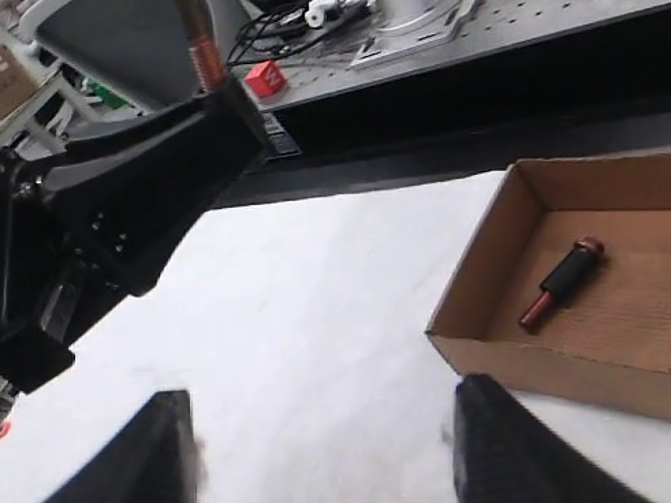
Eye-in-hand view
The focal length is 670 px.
(1) Estimate the true distance between point column 597, row 159 and point column 420, row 399.
(A) 200 mm (B) 104 mm
Solution: (A) 200 mm
(2) Estimate the true distance between point column 256, row 197 and point column 349, row 208.
(A) 327 mm (B) 178 mm (C) 601 mm
Solution: (B) 178 mm
(3) Estimate the true distance between point column 545, row 88 and point column 608, row 412.
(A) 315 mm (B) 188 mm (C) 67 mm (D) 112 mm
Solution: (A) 315 mm
(4) Tell me how far into the scene point column 349, row 208 sits, measured from the camera.
(A) 2034 mm (B) 3547 mm (C) 1166 mm (D) 668 mm
Solution: (D) 668 mm
(5) Which of point column 545, row 88 and point column 593, row 196 is the camera farther from?
(A) point column 593, row 196 (B) point column 545, row 88
Solution: (B) point column 545, row 88
(6) Is point column 420, row 399 nearer to the point the photo was taken from than point column 608, row 412?
(A) Yes (B) No
Solution: (B) No
(7) Which one is more distant from the lens: point column 597, row 159 or point column 256, row 197?
(A) point column 597, row 159 (B) point column 256, row 197
Solution: (B) point column 256, row 197
